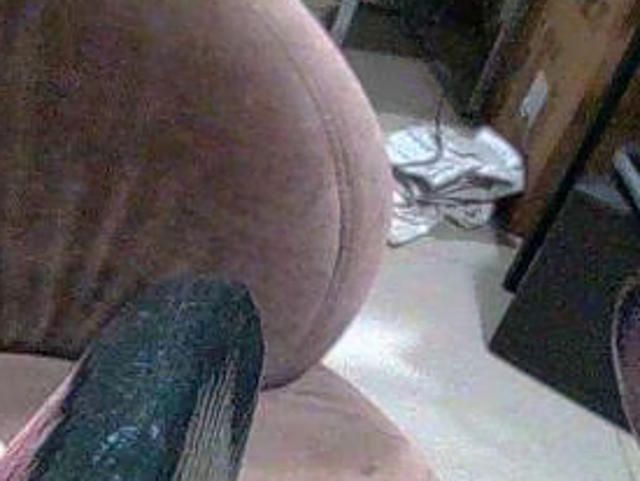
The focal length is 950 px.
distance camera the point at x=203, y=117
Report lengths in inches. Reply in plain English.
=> The camera is separated from the point at x=203, y=117 by 23.5in.
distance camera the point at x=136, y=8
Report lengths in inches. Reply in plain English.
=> The camera is separated from the point at x=136, y=8 by 22.8in.
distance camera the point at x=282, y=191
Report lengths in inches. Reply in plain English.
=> The camera is separated from the point at x=282, y=191 by 24.4in.
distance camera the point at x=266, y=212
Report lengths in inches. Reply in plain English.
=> The camera is separated from the point at x=266, y=212 by 24.5in.
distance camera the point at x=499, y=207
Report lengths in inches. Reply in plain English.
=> The camera is separated from the point at x=499, y=207 by 67.2in.
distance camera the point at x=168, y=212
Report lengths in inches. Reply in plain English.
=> The camera is separated from the point at x=168, y=212 by 24.2in.
